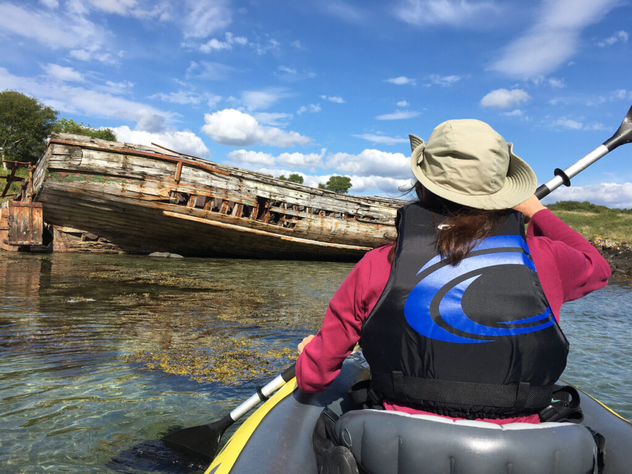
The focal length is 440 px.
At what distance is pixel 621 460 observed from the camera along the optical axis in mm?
1723

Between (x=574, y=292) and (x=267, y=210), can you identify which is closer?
(x=574, y=292)

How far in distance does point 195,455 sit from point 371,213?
1375cm

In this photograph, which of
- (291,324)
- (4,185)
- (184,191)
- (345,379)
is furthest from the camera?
(4,185)

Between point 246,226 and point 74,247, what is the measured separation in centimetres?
499

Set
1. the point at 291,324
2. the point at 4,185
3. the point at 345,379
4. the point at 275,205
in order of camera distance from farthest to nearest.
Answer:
the point at 4,185
the point at 275,205
the point at 291,324
the point at 345,379

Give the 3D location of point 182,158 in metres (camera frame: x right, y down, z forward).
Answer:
(-3.63, -2.13, 12.12)

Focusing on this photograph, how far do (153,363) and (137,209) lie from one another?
8523 mm

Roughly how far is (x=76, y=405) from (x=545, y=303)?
10.7ft

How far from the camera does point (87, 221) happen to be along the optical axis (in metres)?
12.4

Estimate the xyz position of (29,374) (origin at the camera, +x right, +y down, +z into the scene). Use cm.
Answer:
(-239, 115, 371)

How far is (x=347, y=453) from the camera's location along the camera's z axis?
4.71 ft

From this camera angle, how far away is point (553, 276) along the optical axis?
63.4 inches

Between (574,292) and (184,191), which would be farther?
(184,191)

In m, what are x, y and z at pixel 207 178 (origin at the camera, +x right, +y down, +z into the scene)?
(-3.04, -1.64, 12.48)

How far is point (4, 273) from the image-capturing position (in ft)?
28.1

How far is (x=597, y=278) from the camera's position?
173cm

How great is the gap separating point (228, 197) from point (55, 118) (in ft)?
138

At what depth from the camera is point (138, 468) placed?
262 centimetres

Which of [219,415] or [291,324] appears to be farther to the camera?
[291,324]

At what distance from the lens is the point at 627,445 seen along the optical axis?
5.92ft

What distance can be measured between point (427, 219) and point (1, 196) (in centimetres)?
1597

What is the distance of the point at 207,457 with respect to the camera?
110 inches
